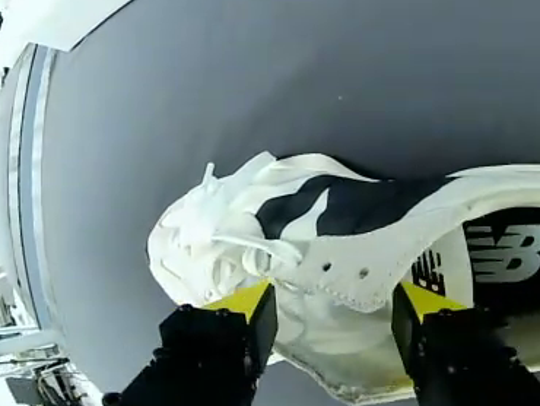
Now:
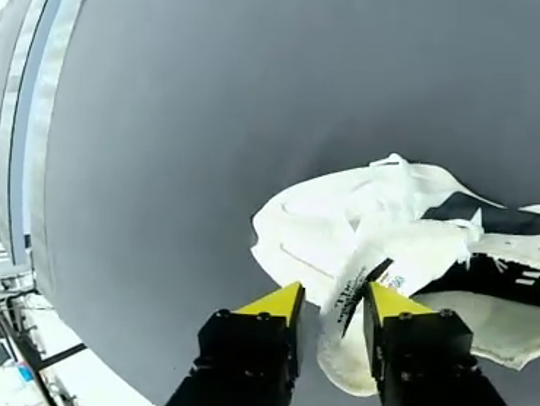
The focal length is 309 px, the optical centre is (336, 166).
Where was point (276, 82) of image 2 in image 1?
[175, 110]
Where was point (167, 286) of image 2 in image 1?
[136, 321]
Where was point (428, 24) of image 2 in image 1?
[292, 6]
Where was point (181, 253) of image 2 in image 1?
[138, 287]
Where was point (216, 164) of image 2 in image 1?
[145, 198]
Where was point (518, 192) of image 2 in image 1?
[430, 160]
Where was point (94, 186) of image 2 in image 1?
[76, 239]
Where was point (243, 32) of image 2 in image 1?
[150, 73]
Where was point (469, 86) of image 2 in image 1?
[341, 54]
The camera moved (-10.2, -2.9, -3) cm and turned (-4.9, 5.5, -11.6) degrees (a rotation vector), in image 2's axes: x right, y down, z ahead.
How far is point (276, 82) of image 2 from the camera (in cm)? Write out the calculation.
Match in image 1: (175, 110)
Lens distortion: too large to triangulate
Depth ~ 26.0 cm
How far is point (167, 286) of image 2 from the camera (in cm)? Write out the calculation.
Match in image 1: (136, 321)
Lens distortion: too large to triangulate
Depth ~ 29.5 cm
